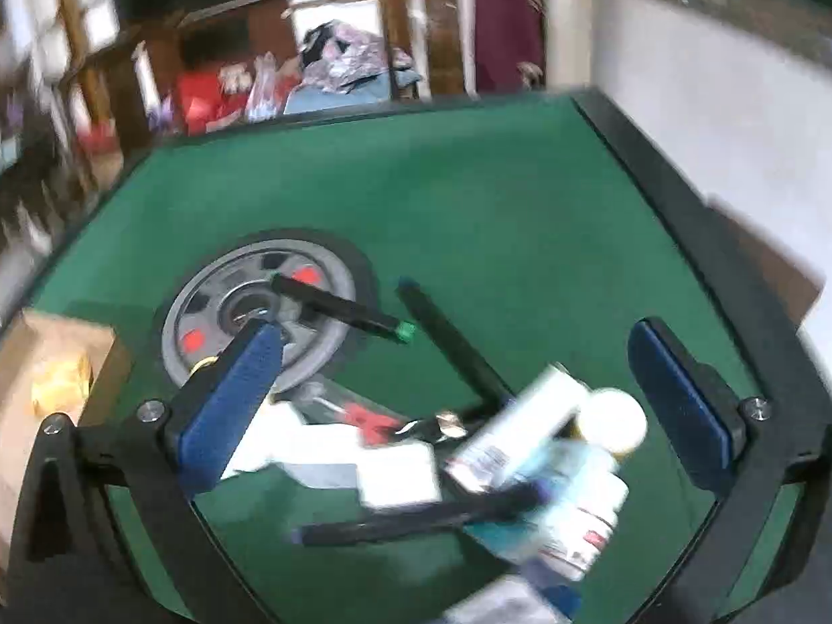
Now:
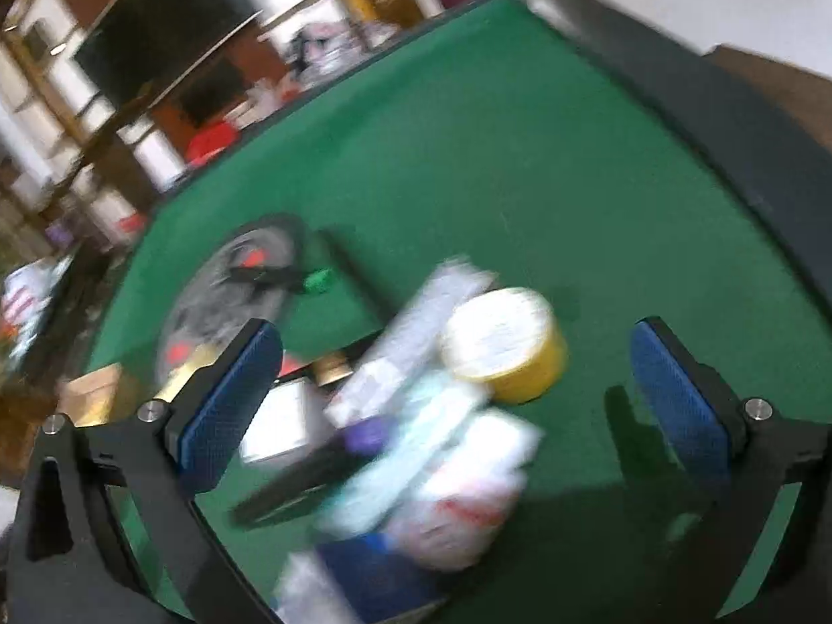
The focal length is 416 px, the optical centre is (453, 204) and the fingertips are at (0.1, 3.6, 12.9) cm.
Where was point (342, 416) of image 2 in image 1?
[471, 481]
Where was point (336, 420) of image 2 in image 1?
[464, 483]
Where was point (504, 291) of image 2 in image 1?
[611, 391]
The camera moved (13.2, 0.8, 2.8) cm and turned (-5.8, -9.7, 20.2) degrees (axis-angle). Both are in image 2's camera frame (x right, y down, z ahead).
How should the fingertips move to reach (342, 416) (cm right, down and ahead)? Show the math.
In image 1: (471, 481)
Lens distortion: too large to triangulate
Depth by eye ≈ 15.5 cm
Right of the camera ≈ -4.7 cm
Down from the camera ≈ 9.0 cm
From the fingertips = (right, down, depth) - fingertips = (-4.7, 9.0, 15.5) - (0.1, 3.6, 12.9) = (-4.8, 5.4, 2.6) cm
Between the fingers? no
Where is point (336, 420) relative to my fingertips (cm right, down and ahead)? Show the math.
In image 1: (464, 483)
Lens distortion: too large to triangulate
Depth by eye ≈ 15.4 cm
Right of the camera ≈ -5.0 cm
Down from the camera ≈ 9.2 cm
From the fingertips = (right, down, depth) - fingertips = (-5.0, 9.2, 15.4) - (0.1, 3.6, 12.9) = (-5.1, 5.6, 2.5) cm
Between the fingers? no
